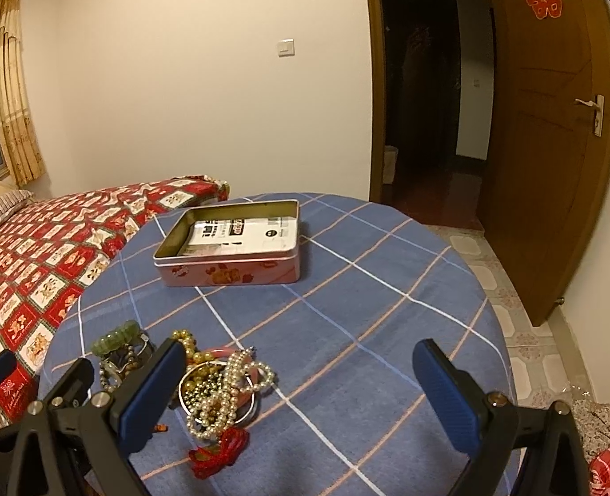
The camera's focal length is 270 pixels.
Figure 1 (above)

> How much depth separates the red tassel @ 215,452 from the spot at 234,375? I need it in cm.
4.4 centimeters
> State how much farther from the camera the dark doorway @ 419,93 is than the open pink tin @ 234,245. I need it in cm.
196.2 centimeters
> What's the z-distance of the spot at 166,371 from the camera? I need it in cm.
8.4 centimeters
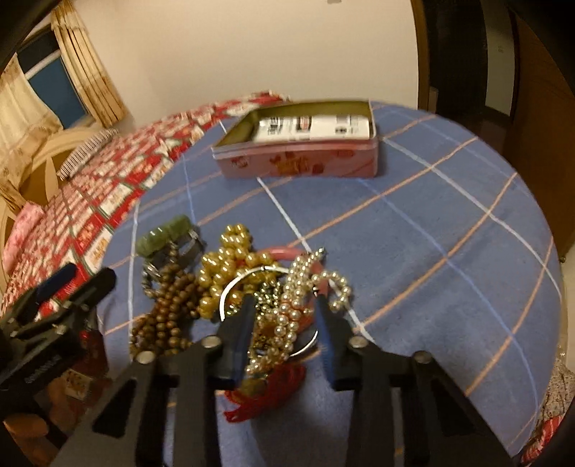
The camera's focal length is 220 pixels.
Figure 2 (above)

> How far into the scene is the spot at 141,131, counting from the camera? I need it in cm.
85.4 centimeters
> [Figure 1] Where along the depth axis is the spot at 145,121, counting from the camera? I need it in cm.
147.2 centimeters
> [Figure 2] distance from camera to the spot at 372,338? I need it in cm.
12.4 centimeters
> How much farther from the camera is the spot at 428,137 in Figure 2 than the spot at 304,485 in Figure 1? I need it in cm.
9.9 centimeters
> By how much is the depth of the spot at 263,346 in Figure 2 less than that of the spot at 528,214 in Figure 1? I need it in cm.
88.4 centimeters
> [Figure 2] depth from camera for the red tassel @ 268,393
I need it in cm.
10.5 centimeters
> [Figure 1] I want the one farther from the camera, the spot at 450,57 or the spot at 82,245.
the spot at 450,57
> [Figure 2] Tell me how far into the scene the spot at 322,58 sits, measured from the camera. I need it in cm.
97.0 centimeters
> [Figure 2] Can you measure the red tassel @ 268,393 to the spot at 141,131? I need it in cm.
123.3 centimeters
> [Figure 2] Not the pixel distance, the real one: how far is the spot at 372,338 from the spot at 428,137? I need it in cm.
28.9 centimeters
